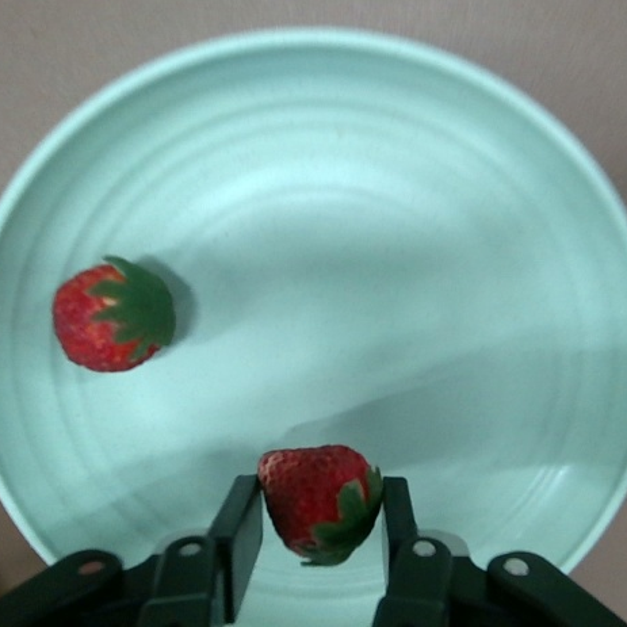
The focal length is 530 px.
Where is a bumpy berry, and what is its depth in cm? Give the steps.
Pixel: (317, 500)
Opposite edges: (317, 447), (328, 566)
Apparent size = √((328 − 317)² + (566 − 447)²) = 120 px
Physical size ≈ 3.3 cm
Distance from the camera = focal length × physical size / apparent size = 530 × 3.3 / 120 = 14.6 cm
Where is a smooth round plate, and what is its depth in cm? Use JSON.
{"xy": [485, 248], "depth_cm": 16.2}
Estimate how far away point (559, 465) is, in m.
0.172
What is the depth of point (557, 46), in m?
0.151
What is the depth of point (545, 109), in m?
0.156
